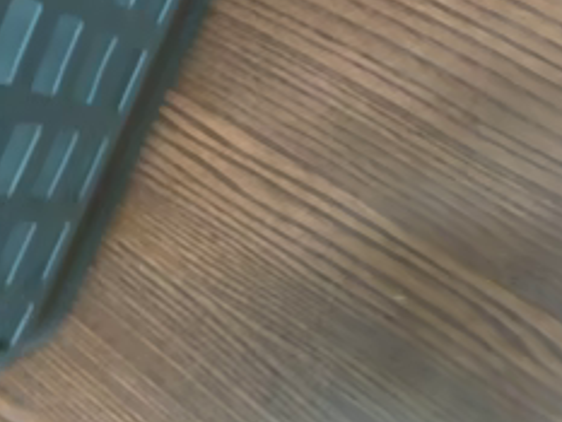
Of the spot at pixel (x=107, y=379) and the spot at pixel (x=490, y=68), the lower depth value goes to the spot at pixel (x=490, y=68).
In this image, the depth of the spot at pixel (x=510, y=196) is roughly 12 in.
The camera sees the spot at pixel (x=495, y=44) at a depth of 12 in.
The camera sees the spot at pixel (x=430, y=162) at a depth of 12 in.
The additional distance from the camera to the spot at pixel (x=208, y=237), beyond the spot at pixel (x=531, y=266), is 2 in.
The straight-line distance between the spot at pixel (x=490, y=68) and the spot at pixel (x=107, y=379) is 8 in.
